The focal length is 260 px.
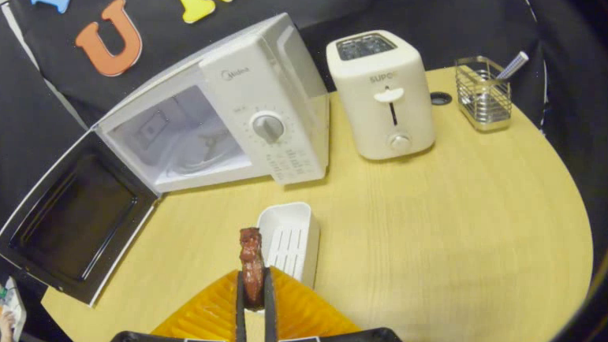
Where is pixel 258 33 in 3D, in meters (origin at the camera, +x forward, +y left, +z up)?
(0.260, 0.045, 0.188)

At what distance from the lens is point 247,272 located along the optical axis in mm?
126

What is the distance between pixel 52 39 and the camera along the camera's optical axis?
18.02 inches

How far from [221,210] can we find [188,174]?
0.13m

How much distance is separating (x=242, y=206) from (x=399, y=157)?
27.2 cm

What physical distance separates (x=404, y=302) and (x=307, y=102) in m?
0.32

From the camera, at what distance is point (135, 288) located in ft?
1.08

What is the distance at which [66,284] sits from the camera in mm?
269

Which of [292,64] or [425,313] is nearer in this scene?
[425,313]

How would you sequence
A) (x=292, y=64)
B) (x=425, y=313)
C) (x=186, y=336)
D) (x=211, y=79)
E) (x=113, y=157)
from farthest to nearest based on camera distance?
(x=113, y=157) > (x=292, y=64) > (x=211, y=79) > (x=425, y=313) > (x=186, y=336)

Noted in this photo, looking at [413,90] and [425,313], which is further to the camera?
[413,90]

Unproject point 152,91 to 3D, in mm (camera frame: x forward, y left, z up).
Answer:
(310, 219, 140)

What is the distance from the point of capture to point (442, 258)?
23.8cm

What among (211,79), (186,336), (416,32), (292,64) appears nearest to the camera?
(186,336)

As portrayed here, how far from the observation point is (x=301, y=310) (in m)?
0.10

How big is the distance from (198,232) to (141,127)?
339 millimetres

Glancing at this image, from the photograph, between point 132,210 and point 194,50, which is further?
point 194,50

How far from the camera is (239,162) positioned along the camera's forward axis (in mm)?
435

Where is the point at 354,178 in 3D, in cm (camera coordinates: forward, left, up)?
(37.9, -7.7, -1.3)

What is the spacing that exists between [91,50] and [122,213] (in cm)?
72.7

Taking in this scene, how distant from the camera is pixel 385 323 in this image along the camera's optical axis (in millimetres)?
205

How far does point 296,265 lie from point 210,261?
0.490ft

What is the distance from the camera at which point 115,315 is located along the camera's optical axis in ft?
0.93
